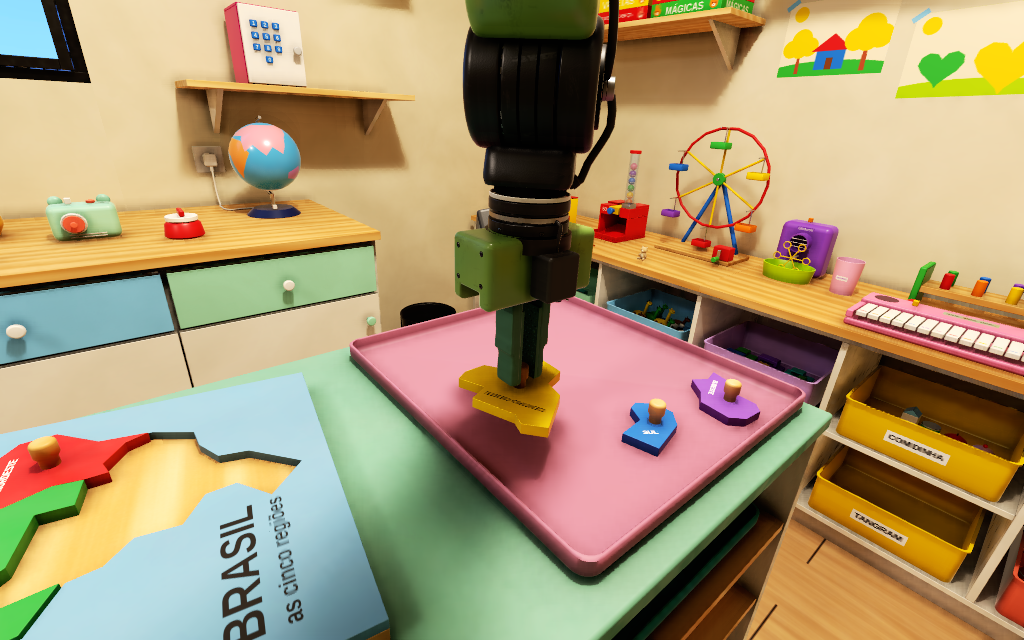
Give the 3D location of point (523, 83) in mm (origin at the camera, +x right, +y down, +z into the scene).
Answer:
(7, -149, 295)

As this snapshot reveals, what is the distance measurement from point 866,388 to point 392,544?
4.857 feet

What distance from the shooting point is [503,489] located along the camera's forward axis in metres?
0.36

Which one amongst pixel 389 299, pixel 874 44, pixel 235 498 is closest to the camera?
pixel 235 498

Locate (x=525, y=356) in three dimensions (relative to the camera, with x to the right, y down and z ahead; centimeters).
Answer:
(1.2, 3.3, 42.7)

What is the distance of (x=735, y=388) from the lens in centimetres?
48.8

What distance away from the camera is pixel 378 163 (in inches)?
76.22

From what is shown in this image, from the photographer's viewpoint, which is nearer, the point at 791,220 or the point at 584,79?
the point at 584,79

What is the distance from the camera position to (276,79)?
144.2 centimetres

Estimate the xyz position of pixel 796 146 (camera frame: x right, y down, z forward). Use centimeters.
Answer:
(96.5, -58.8, 159.0)

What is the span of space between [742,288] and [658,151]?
0.85m

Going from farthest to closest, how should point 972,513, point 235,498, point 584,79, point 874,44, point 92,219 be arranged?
point 874,44
point 972,513
point 92,219
point 235,498
point 584,79

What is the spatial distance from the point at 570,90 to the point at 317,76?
5.719 ft

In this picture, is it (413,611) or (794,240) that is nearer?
(413,611)

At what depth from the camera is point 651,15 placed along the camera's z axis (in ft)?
5.44

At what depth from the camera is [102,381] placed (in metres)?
1.07

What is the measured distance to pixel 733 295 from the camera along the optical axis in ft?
4.42

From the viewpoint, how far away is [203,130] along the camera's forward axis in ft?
5.03

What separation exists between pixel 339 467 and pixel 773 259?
158.2 cm

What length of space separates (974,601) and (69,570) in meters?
1.63

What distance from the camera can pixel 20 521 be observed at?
31.1 cm

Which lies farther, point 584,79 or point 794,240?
point 794,240

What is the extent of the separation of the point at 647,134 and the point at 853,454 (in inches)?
55.92
